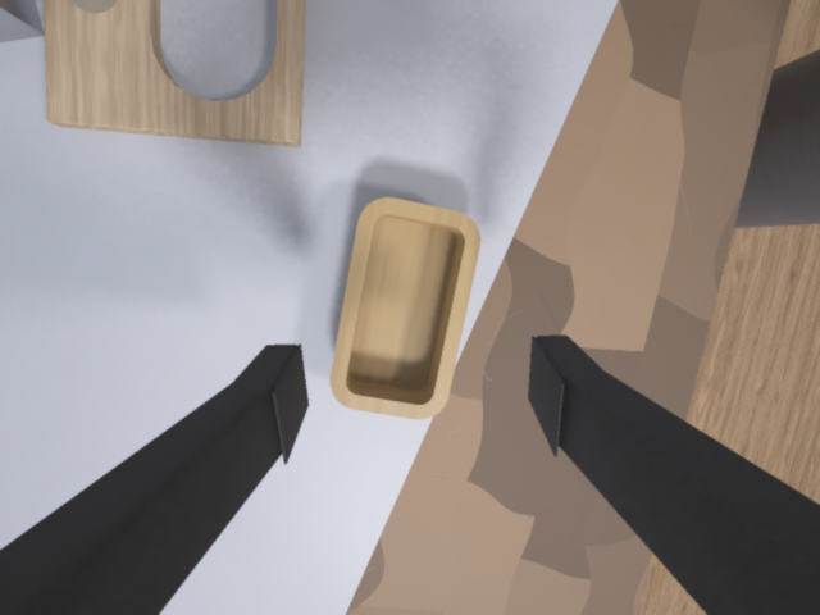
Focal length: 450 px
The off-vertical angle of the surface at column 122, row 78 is 90 degrees.
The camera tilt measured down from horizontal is 81 degrees.
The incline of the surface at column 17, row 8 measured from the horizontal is 90 degrees.
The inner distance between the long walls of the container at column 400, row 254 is 3cm.
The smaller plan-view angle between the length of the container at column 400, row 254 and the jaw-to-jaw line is 77 degrees.
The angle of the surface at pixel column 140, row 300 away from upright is 90 degrees.
